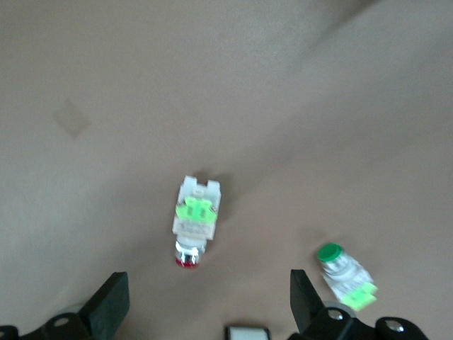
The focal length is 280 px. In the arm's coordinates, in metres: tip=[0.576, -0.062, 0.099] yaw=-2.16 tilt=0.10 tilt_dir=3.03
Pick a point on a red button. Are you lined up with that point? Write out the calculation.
Red button: at (192, 220)
Going straight down, the gripper lands at: (212, 225)
Offset right in the image: about -0.017 m
Offset up in the image: about 0.006 m
Image right, in the arm's axes = (cos(yaw), sin(yaw)) = (cos(-2.16), sin(-2.16)) = (-0.556, -0.831)
Image up, in the arm's axes = (-sin(yaw), cos(yaw)) = (0.831, -0.556)
Move = offset right * image right + offset up * image up = -0.017 * (-0.556, -0.831) + 0.006 * (0.831, -0.556) = (0.014, 0.011) m
Target = tip + move = (0.576, -0.062) + (0.014, 0.011) = (0.590, -0.051) m
Distance to move = sqrt(0.014^2 + 0.011^2) = 0.018 m
Lined up (within 0.02 m)? 0.018 < 0.02, so yes
